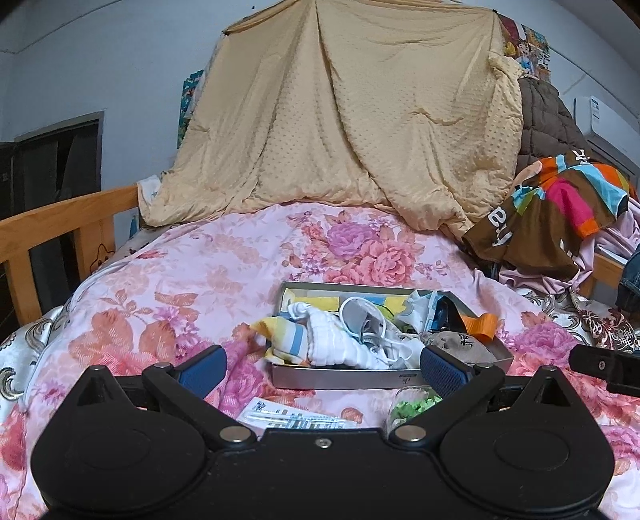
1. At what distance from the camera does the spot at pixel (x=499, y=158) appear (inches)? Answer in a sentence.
It's about 28.8 inches away.
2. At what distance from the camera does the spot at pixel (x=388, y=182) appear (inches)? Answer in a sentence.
It's about 32.6 inches away.
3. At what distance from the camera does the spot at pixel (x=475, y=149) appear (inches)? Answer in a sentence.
It's about 31.4 inches away.
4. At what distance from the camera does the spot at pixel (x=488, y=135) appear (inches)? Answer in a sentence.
It's about 29.2 inches away.
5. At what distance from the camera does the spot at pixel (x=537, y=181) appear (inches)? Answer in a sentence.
It's about 25.9 inches away.
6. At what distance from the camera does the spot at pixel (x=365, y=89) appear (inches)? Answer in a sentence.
It's about 37.1 inches away.
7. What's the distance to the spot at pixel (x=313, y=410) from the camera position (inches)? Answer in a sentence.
The camera is 12.5 inches from the spot at pixel (x=313, y=410).
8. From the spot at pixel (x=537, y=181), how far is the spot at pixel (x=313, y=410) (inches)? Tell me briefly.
32.3 inches
